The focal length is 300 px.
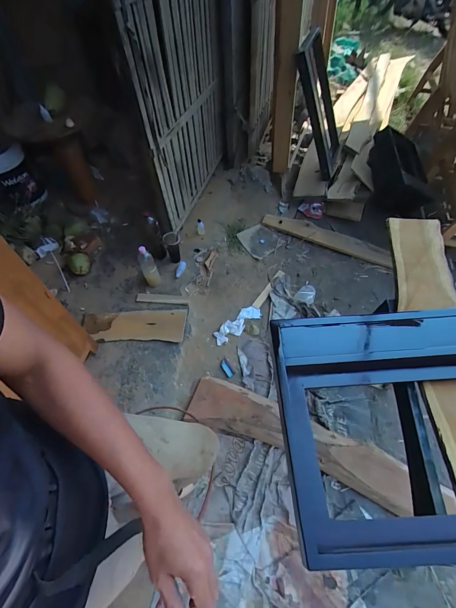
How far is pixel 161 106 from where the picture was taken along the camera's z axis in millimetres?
1315

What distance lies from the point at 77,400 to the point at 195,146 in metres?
1.69

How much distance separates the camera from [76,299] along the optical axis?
1.61 m

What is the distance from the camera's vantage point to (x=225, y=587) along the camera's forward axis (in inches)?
40.39

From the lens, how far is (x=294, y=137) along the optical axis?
2.27 meters

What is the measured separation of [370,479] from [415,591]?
339 mm

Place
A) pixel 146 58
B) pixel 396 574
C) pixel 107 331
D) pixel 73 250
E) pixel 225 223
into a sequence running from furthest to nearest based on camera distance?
pixel 225 223 → pixel 73 250 → pixel 107 331 → pixel 146 58 → pixel 396 574

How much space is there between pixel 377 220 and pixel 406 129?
3.164 ft

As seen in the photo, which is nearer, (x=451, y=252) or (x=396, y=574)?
(x=396, y=574)

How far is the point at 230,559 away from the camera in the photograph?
1.07 m

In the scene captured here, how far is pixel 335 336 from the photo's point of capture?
0.69m

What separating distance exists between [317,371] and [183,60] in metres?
1.53

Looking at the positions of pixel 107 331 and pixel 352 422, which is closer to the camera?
pixel 352 422

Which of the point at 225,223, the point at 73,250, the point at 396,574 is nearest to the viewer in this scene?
the point at 396,574

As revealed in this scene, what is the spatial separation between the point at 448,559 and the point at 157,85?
168.8 cm

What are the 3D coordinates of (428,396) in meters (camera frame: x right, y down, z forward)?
(0.432, 0.199, 0.645)

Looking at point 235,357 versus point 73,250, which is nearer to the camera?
point 235,357

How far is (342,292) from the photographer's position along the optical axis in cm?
178.0

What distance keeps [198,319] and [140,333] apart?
29.8 cm

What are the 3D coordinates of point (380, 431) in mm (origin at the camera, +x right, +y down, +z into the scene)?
(663, 552, 1299)

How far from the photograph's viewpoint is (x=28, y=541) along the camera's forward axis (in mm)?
292

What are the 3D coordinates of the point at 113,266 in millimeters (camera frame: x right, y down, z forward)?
(-644, -214, 1682)

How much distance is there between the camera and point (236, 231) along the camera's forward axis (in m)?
1.84
